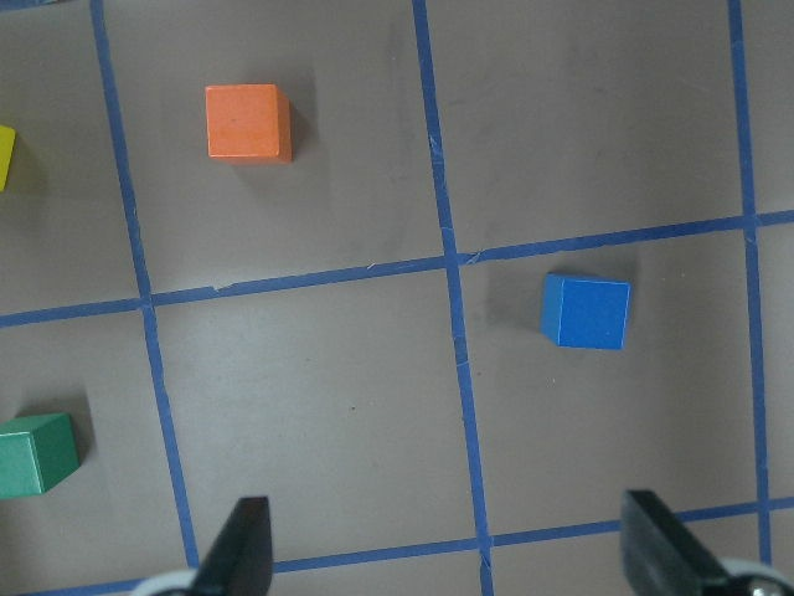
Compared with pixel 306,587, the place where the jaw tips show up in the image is higher.
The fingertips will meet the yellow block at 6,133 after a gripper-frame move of 30.5cm to the left, 15.0cm up and 28.4cm forward.
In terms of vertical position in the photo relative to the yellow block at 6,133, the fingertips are further down.
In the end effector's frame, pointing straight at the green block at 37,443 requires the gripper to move down.
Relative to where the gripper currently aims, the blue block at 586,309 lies 11.9cm to the right and 2.2cm up.
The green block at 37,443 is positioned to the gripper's left.
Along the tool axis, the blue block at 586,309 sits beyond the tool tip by 25.1cm.
